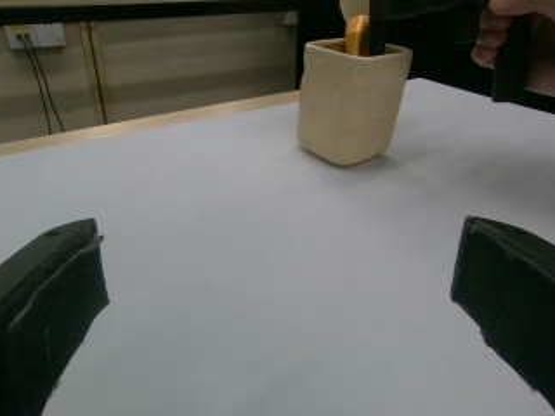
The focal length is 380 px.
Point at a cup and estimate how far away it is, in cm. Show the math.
Position in the image: (352, 97)
Edges: (343, 164), (357, 56)
Apparent span = √((357 - 343)² + (164 - 56)²) = 109 px
True span ≈ 10.2 cm
Distance = focal length · true span / apparent span = 380 · 10.2 / 109 = 35.6 cm
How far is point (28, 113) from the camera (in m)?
1.342
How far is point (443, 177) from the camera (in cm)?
37.6
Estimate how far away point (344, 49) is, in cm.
38.9
